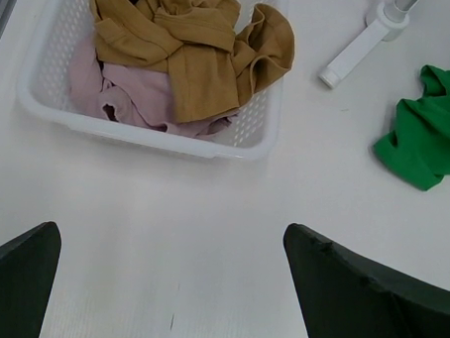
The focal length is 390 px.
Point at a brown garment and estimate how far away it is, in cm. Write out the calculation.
Position in the image: (165, 20)
Opposite edges: (90, 0), (267, 86)
Apparent size = sqrt((267 - 90)**2 + (86 - 0)**2) = 197 px
Real size ~ 23.1 cm
Depth = focal length * real size / apparent size = 390 * 23.1 / 197 = 45.7 cm
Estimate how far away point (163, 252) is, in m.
0.437
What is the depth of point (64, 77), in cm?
44.7
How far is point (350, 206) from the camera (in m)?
0.491
